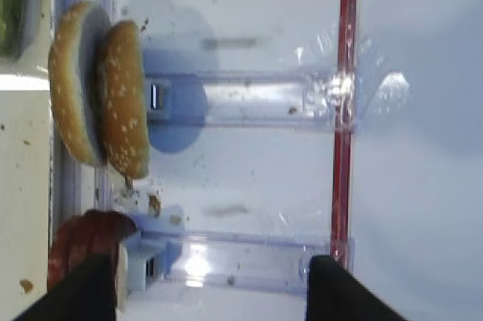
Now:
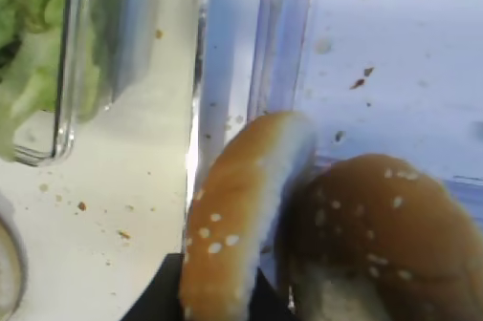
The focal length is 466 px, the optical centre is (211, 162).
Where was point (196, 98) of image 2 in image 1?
hidden
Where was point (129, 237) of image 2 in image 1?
[29, 143]
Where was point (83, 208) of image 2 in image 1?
[3, 128]
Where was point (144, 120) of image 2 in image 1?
[37, 65]
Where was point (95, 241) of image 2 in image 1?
[10, 150]
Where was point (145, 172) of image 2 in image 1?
[38, 97]
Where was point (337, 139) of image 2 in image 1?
hidden
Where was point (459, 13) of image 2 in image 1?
out of view
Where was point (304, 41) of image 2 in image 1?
[115, 10]
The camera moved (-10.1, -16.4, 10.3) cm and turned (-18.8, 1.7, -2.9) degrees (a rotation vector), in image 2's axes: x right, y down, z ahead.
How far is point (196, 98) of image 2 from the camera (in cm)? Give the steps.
Match in image 1: hidden, so can't triangulate
Estimated depth ≈ 17.4 cm
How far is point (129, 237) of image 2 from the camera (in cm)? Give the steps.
Match in image 1: (29, 143)
Lens distortion: small
With the camera's turn undone = (29, 143) rotated by (18.8, -1.7, 2.9) degrees = (4, -30)
Parallax in y = -30 − 237 = -267 px
Pixels from centre = -30 − 162 = -192 px
Depth = (focal length × move down − pixels from centre × move ahead) ÷ parallax = (466 × (-16.4) − (-192) × 10.3) ÷ (-267) = (-7642.4 − (-1977.6)) ÷ (-267) = -5664.8 ÷ (-267) = 21.2 cm
